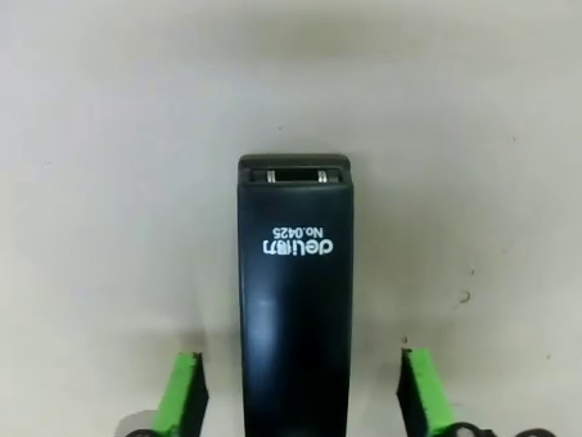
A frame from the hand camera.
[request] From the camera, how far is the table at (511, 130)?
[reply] 0.138 meters
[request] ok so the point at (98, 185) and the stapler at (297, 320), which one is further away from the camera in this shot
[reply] the point at (98, 185)
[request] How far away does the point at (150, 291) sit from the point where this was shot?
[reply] 0.152 meters
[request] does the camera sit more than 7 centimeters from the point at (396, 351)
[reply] yes
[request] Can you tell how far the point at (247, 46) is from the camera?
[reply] 0.130 meters
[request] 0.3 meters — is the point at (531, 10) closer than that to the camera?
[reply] yes
